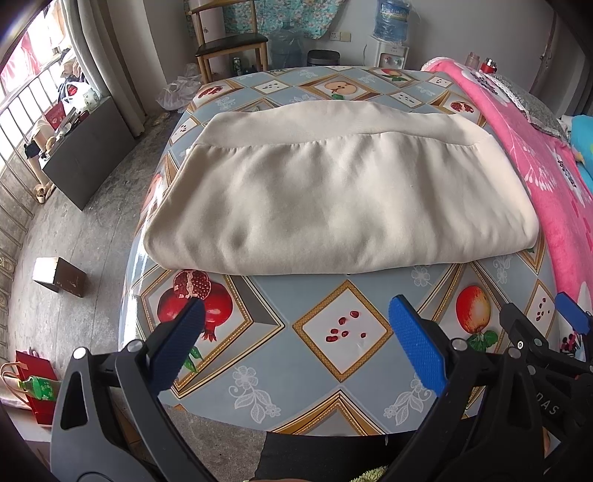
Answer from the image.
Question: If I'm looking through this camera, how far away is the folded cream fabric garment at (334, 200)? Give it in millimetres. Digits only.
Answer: 227

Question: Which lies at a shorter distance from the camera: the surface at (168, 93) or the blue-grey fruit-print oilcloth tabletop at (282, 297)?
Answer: blue-grey fruit-print oilcloth tabletop at (282, 297)

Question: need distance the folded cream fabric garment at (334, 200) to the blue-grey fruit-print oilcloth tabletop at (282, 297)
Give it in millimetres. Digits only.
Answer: 108

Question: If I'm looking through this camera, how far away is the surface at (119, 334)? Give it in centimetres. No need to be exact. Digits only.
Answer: 19

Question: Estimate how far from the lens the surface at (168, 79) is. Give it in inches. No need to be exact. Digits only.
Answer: 43

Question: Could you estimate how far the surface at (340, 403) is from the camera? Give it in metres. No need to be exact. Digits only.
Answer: 0.16

